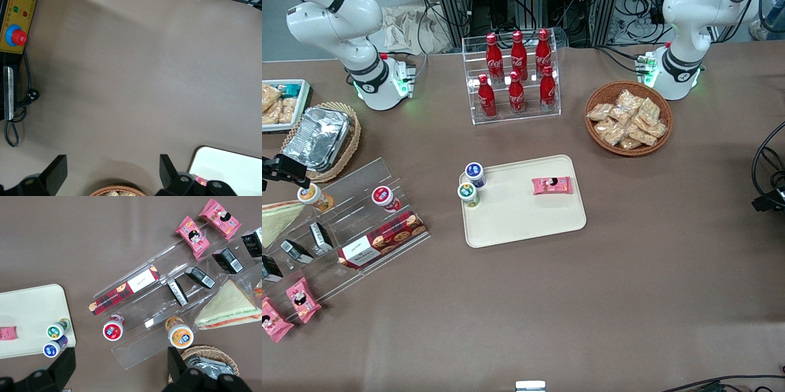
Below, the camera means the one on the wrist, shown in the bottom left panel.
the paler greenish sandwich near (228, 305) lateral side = right
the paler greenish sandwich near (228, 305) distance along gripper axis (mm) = 208
